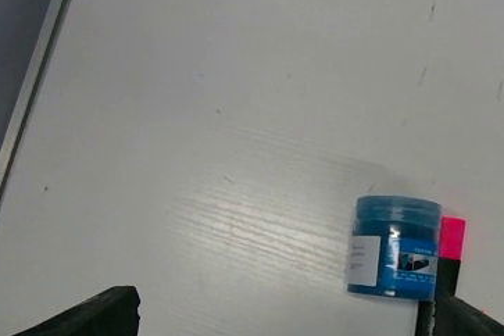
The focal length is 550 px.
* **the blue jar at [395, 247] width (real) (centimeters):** 6.2
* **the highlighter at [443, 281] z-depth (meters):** 0.422
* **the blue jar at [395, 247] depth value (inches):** 14.9
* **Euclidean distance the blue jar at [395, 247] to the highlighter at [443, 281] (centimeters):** 6.9
